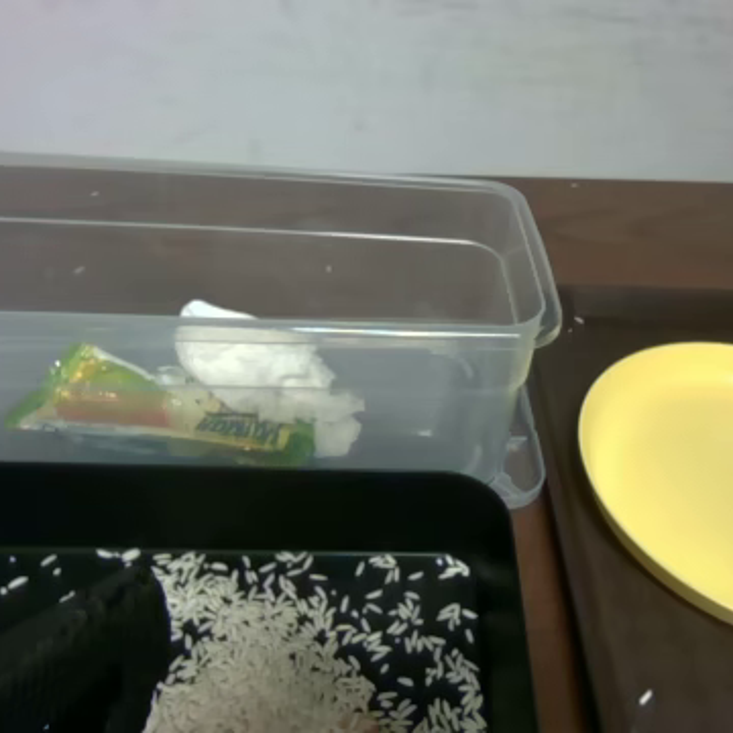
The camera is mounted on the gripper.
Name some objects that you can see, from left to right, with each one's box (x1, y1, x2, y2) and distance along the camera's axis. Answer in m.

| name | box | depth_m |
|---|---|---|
| green snack wrapper | [8, 344, 314, 466] | 0.246 |
| white crumpled tissue | [175, 299, 364, 458] | 0.247 |

